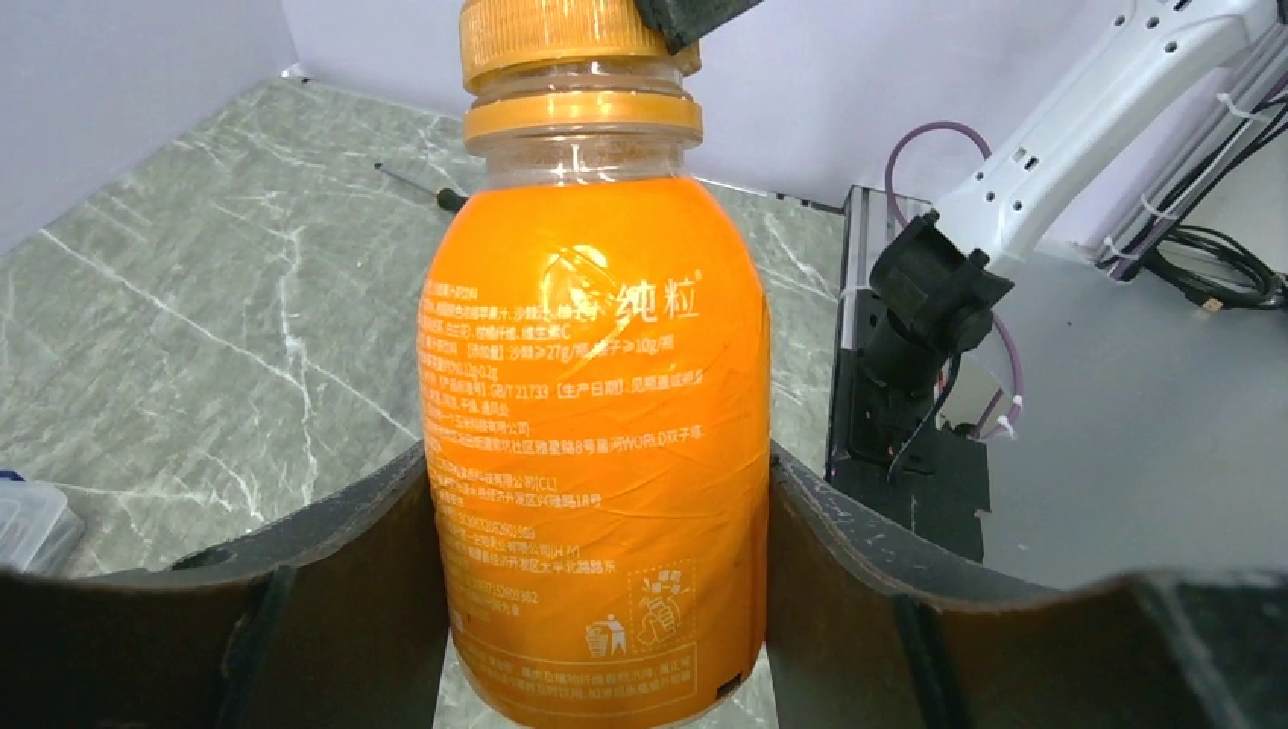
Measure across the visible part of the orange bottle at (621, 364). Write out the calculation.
Real size ≈ 5.6 cm
Edge pixels: (419, 364), (769, 364)
Size in pixels = 769 - 419 = 350 px
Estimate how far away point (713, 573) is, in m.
0.104
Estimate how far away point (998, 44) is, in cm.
62.7
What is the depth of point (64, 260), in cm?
55.4
